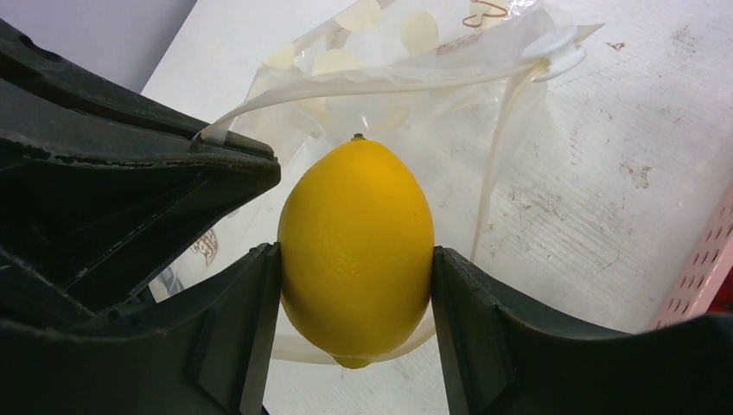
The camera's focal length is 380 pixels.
Tell the distance of the fingers tips to the lemon at pixel column 354, row 231. Answer in cm. approx 2.7 cm
